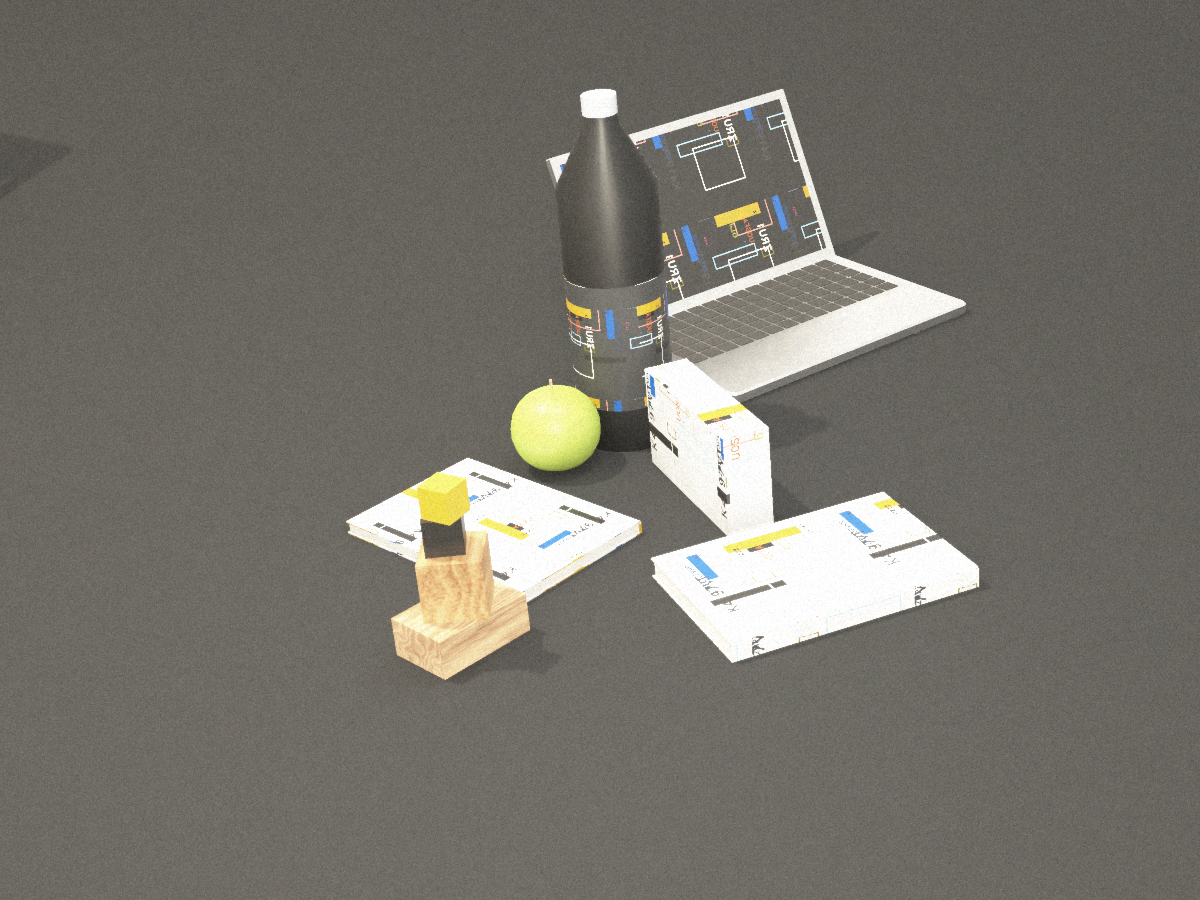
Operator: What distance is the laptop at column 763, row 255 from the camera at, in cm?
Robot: 198
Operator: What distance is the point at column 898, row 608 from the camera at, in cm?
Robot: 139
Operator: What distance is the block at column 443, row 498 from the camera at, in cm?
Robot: 133
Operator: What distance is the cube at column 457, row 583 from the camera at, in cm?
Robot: 136
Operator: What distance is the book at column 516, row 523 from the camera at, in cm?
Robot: 154
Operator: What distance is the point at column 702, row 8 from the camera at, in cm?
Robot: 311
